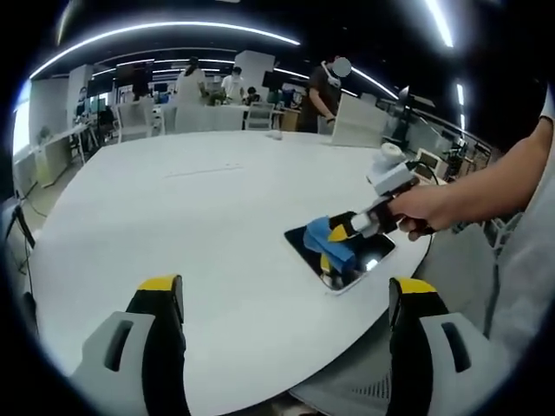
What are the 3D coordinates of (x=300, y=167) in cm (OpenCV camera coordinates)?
(7.3, -17.0, 78.1)

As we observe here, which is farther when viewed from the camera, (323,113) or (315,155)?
(323,113)

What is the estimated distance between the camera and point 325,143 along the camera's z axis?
1251 mm

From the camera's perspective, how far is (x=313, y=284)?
11.31 inches

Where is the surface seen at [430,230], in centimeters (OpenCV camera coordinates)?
(24.6, 3.9, 23.2)

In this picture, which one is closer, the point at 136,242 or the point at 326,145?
the point at 136,242

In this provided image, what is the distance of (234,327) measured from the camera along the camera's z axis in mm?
203

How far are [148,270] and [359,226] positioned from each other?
0.367 metres

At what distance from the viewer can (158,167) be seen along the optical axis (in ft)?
1.973

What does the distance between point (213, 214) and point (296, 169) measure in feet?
1.441

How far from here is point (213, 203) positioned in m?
0.457

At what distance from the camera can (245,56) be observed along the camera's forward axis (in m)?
3.903

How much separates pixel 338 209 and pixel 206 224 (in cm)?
36.4

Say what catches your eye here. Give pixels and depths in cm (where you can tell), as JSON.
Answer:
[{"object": "blue cloth", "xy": [328, 245], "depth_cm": 32.6}, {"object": "white table", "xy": [173, 217], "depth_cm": 37.8}, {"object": "mirror", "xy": [371, 256]}]

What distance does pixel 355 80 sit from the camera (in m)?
4.326

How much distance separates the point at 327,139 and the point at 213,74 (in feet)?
16.783

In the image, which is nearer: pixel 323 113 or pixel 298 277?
pixel 298 277

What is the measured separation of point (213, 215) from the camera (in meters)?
0.410
